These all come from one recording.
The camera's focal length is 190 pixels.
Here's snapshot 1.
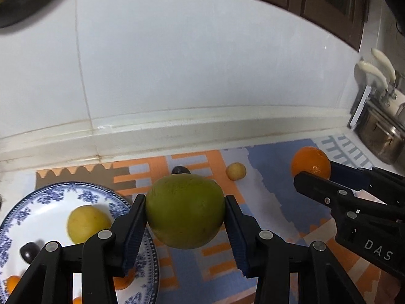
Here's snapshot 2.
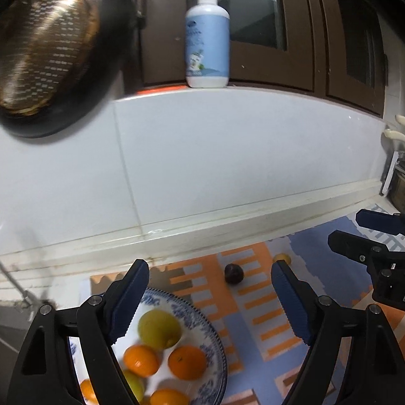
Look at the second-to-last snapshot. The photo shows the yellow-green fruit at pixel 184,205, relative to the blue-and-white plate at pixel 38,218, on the right.
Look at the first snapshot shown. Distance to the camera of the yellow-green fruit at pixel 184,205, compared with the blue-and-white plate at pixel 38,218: closer.
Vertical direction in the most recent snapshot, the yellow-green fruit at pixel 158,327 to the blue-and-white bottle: up.
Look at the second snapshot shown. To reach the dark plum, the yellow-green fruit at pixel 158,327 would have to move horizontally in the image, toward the right.
